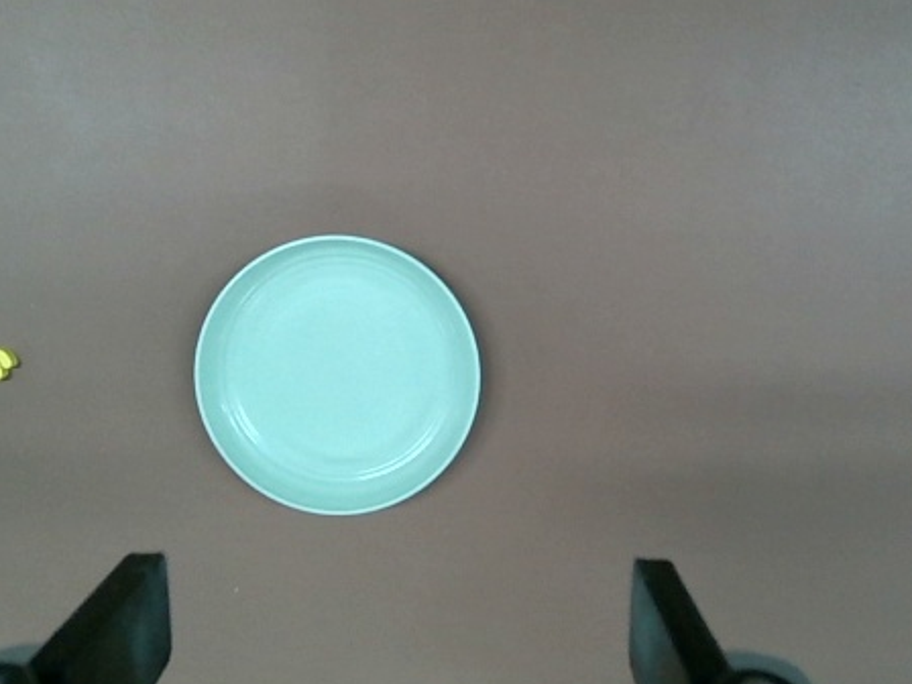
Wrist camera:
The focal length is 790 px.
Question: Give your best guess for how wide the blue plate is. Answer in centimetres.
Answer: 19.9 cm.

Question: Find the depth of the blue plate. Answer in centimetres.
Answer: 56.9 cm.

